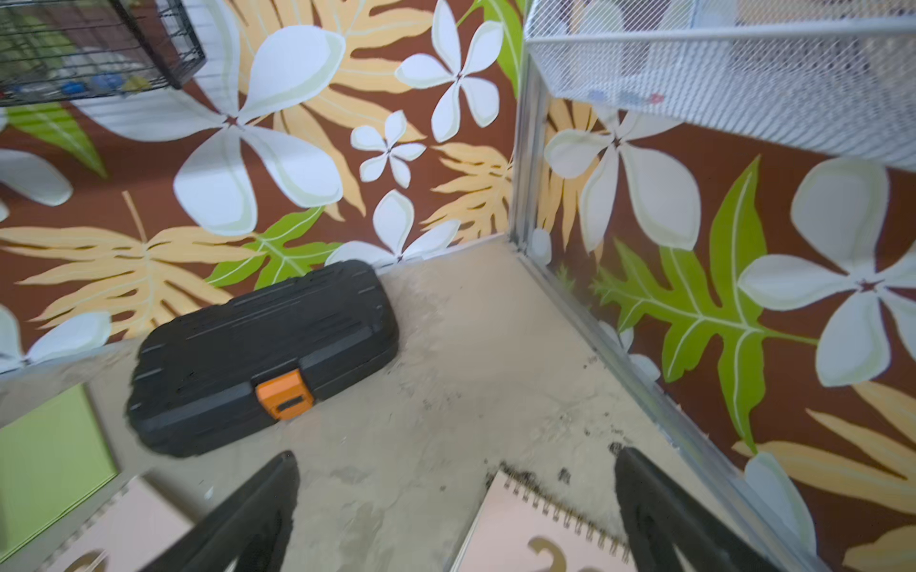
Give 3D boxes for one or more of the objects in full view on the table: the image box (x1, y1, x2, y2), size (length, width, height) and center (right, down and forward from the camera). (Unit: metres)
black plastic tool case: [126, 261, 398, 457], [0.239, 0.134, 0.071], [-0.193, 0.071, 0.355] m

